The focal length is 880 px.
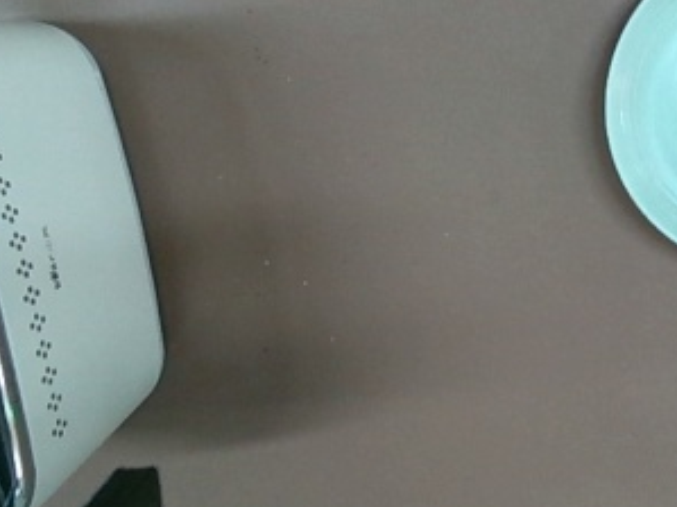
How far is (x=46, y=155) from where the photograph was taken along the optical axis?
467 millimetres

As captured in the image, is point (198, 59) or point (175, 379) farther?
point (175, 379)

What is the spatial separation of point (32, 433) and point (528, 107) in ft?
1.03

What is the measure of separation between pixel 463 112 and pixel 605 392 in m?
0.20

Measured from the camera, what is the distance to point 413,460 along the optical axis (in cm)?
59.2

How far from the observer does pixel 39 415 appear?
1.442 feet

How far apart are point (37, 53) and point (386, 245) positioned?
226 mm

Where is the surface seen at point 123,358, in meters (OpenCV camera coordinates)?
(-0.116, 0.056, 0.520)

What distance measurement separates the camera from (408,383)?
1.899 feet

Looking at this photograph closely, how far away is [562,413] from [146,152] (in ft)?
1.02

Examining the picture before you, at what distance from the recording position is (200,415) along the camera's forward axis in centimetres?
61.0

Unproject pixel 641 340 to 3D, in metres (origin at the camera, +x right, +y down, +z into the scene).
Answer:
(0.192, 0.056, 0.544)

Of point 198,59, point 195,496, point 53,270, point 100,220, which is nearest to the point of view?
point 53,270

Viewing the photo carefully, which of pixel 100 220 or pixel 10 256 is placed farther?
pixel 100 220

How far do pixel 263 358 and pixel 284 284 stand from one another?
0.05 meters

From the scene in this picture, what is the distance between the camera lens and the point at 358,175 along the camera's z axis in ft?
1.80

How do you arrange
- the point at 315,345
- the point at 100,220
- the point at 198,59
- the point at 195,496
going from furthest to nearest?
the point at 195,496 > the point at 315,345 > the point at 198,59 > the point at 100,220

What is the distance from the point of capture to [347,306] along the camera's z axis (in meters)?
0.57

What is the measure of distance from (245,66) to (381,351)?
0.653 ft

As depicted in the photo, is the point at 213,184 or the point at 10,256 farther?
the point at 213,184

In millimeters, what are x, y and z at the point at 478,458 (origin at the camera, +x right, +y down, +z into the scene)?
(93, 133, 584)

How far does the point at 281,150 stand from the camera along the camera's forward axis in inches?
21.80

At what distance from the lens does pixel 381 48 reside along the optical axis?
1.726 ft
